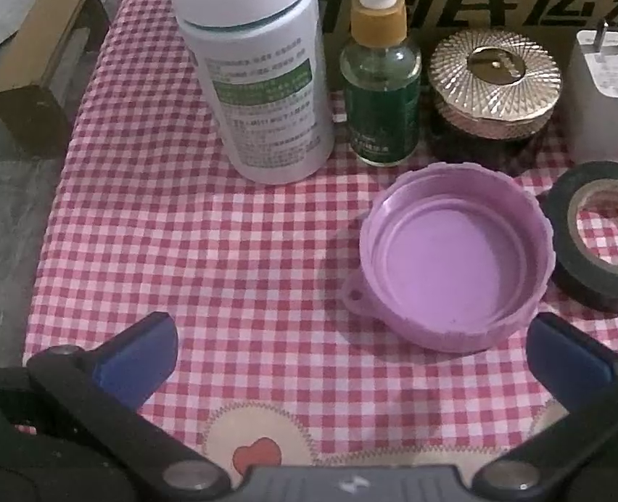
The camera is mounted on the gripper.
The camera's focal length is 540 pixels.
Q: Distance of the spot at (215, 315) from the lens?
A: about 21.3cm
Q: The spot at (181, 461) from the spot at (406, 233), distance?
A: about 16.1cm
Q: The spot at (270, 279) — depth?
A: about 21.8cm
